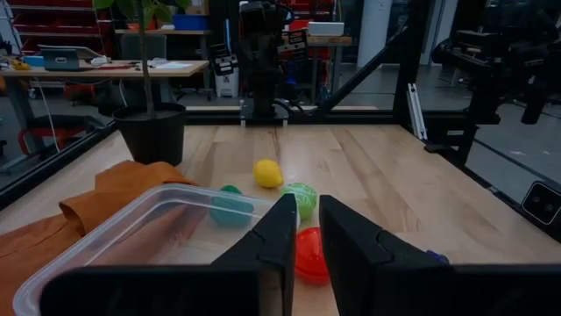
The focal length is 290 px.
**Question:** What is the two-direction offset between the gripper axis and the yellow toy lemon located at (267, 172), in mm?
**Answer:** Left 34 mm / down 109 mm.

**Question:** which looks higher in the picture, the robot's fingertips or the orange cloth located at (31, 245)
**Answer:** The robot's fingertips.

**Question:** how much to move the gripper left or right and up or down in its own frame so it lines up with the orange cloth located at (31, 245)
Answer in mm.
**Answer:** Left 287 mm / down 138 mm.

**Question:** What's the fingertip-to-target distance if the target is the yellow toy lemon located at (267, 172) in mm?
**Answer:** ~326 mm.

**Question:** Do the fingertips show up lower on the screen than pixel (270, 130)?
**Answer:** Yes.

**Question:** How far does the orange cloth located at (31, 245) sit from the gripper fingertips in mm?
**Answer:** ~358 mm.

